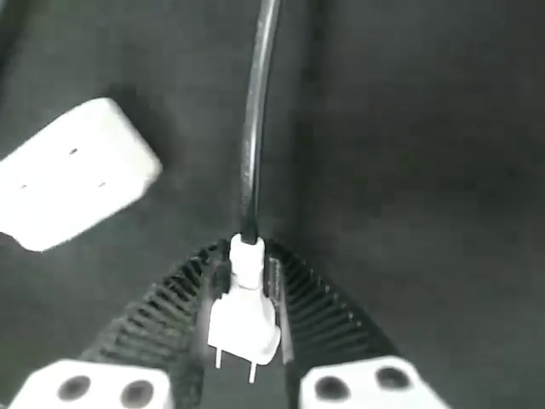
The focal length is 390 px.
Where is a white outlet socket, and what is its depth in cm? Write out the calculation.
Position in the image: (72, 170)
Opposite edges: (35, 134), (98, 222)
Size in pixels = sqrt((98 - 35)^2 + (222 - 134)^2) = 108 px
True size: about 3.3 cm
Depth = focal length * true size / size in pixels = 390 * 3.3 / 108 = 11.9 cm
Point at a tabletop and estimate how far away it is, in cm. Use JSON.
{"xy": [426, 128], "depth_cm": 12.3}
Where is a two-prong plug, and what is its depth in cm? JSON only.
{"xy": [244, 322], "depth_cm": 12.8}
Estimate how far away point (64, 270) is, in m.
0.157
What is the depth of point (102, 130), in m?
0.117
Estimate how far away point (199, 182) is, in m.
0.136
